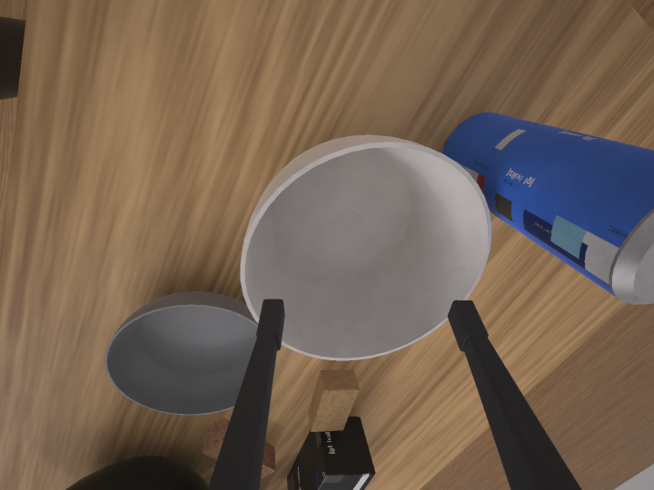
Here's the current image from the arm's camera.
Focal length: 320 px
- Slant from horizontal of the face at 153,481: 65°
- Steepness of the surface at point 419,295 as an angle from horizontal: 80°
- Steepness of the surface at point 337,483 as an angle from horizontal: 0°
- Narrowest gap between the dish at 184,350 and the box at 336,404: 6 cm
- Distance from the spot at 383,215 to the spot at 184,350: 19 cm
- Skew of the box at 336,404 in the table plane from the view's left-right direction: 77°
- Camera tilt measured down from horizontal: 58°
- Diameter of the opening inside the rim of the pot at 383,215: 13 cm
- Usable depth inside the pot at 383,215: 7 cm
